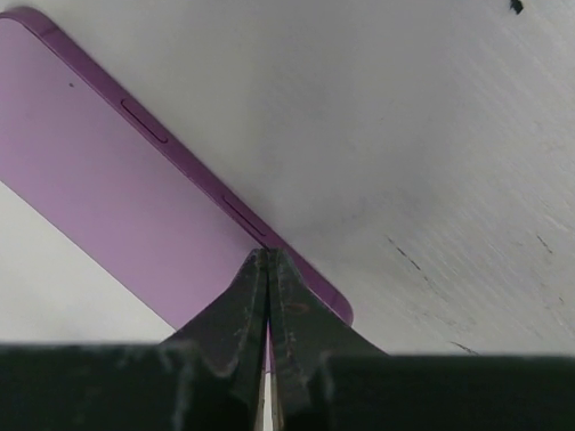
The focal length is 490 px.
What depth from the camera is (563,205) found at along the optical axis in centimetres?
11.8

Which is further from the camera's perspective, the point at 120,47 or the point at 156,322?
the point at 156,322

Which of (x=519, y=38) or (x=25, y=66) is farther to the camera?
(x=25, y=66)

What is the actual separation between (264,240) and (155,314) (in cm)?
8.1

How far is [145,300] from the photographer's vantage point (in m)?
0.20

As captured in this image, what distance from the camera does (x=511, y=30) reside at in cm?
9.9

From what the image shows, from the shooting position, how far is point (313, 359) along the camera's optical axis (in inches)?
2.98

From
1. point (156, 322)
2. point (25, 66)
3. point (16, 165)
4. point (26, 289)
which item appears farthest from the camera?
point (26, 289)

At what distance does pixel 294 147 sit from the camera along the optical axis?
0.13 metres

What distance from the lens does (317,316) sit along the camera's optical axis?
0.10m

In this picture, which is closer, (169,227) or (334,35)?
(334,35)

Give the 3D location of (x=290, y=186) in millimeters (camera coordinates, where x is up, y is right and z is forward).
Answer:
(9, 1, 143)

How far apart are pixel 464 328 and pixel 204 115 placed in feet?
0.33

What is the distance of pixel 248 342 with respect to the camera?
8.2cm

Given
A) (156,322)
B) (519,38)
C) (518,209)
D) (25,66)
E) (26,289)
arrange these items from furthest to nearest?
1. (26,289)
2. (156,322)
3. (25,66)
4. (518,209)
5. (519,38)

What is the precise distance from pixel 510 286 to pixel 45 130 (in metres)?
0.15

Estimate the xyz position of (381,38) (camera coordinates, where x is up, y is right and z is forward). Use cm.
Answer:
(4.0, 2.1, 10.9)

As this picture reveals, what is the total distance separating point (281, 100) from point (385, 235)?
0.05 meters

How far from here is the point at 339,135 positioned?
0.418ft

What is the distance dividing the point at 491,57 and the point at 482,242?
0.05m

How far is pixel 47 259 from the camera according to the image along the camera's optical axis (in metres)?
0.21

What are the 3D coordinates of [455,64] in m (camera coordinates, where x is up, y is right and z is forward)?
(0.033, 0.037, 0.107)

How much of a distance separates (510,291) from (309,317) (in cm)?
7.3
